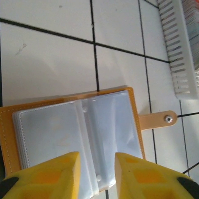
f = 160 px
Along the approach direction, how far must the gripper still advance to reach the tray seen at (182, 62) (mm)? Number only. 206
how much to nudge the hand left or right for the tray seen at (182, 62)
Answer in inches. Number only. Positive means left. -5.7
